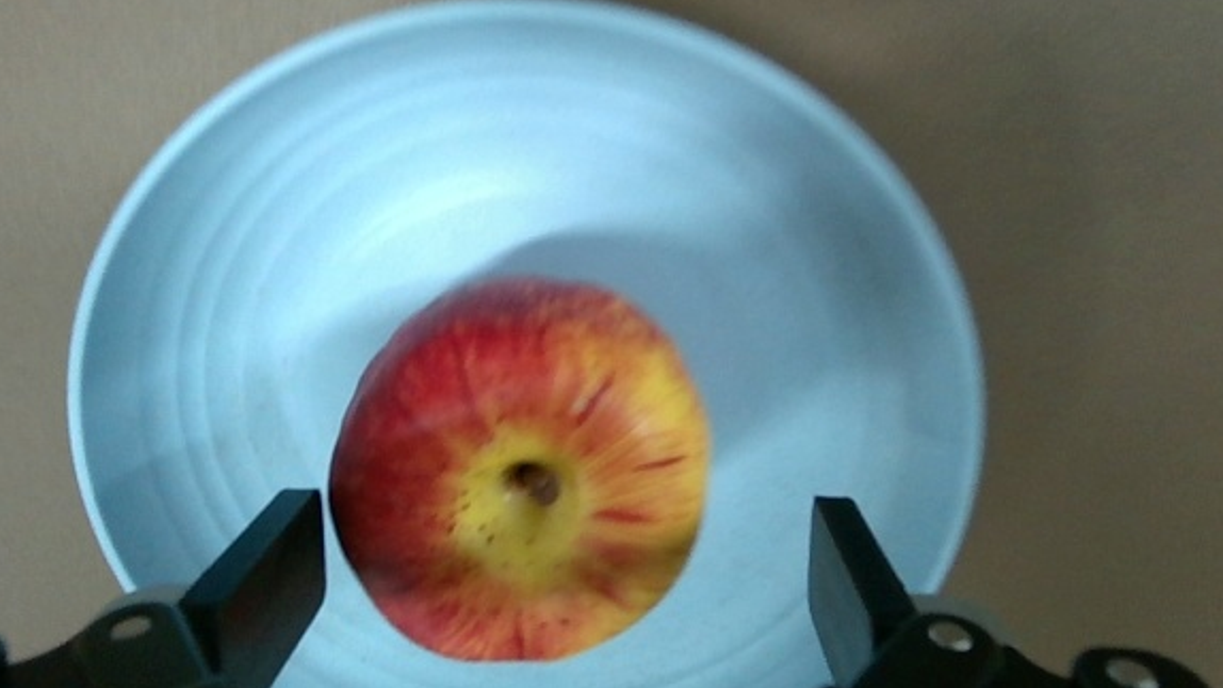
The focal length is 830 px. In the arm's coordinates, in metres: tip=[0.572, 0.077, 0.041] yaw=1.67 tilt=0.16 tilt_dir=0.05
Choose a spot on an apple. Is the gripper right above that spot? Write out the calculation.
Apple: pixel (523, 463)
Spot straight below the gripper: (568, 544)
Gap right in the picture ≈ -0.005 m
Gap up in the picture ≈ 0.027 m
Picture right, in the arm's axes = (cos(yaw), sin(yaw)) = (cos(1.67), sin(1.67)) = (-0.099, 0.995)
Picture up, in the arm's axes = (-sin(yaw), cos(yaw)) = (-0.995, -0.099)
Move = gap right · picture right + gap up · picture up = -0.005 · (-0.099, 0.995) + 0.027 · (-0.995, -0.099) = (-0.026, -0.008) m
Goal = tip + move = (0.572, 0.077) + (-0.026, -0.008) = (0.546, 0.069) m
Distance to move = √((-0.026)² + (-0.008)²) = 0.027 m
Lined up (within 0.02 m)? 0.027 ≥ 0.02, so no
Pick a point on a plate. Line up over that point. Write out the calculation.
Plate: pixel (785, 248)
Spot straight below the gripper: (568, 544)
Gap right in the picture ≈ 0.048 m
Gap up in the picture ≈ 0.050 m
Picture right, in the arm's axes = (cos(yaw), sin(yaw)) = (cos(1.67), sin(1.67)) = (-0.099, 0.995)
Picture up, in the arm's axes = (-sin(yaw), cos(yaw)) = (-0.995, -0.099)
Move = gap right · picture right + gap up · picture up = 0.048 · (-0.099, 0.995) + 0.050 · (-0.995, -0.099) = (-0.055, 0.043) m
Goal = tip + move = (0.572, 0.077) + (-0.055, 0.043) = (0.517, 0.120) m
Distance to move = √((-0.055)² + 0.043²) = 0.070 m
Lined up before moving (within 0.02 m)? 0.070 ≥ 0.02, so no
